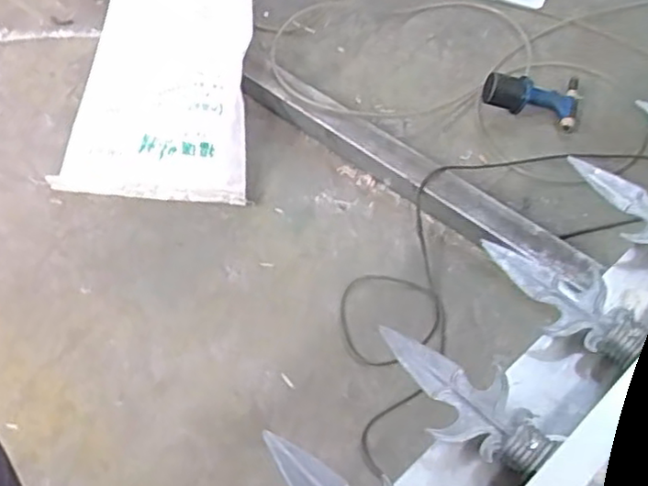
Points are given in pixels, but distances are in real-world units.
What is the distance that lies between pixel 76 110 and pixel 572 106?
113.6 centimetres

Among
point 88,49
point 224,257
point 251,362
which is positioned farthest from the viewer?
point 88,49

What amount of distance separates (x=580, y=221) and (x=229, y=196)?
72.0 centimetres

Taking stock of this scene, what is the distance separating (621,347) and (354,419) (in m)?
0.728

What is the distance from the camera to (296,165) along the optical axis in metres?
1.487

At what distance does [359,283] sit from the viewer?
4.351 ft

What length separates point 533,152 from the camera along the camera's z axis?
146.1 centimetres

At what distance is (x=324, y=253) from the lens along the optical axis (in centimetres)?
137.2

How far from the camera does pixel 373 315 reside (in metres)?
1.303

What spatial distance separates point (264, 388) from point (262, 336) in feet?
0.313

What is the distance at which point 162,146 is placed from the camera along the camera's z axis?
142.7 cm

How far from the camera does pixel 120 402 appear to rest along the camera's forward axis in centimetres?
125.7

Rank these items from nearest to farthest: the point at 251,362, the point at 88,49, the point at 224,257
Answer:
the point at 251,362 → the point at 224,257 → the point at 88,49

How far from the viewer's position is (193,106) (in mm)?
1434

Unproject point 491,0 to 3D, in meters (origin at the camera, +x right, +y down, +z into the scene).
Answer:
(0.413, -0.598, 1.704)

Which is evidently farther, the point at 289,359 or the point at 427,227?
the point at 427,227

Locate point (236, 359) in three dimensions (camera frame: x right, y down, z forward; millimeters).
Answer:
(-159, 213, 1258)

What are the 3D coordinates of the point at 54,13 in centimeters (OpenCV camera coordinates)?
(-72.0, -61.4, 184.8)

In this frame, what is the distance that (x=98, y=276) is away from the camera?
4.621ft

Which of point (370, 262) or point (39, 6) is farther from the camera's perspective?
point (39, 6)

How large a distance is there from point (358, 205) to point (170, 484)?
650mm

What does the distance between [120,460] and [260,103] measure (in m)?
0.792

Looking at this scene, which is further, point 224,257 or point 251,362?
point 224,257
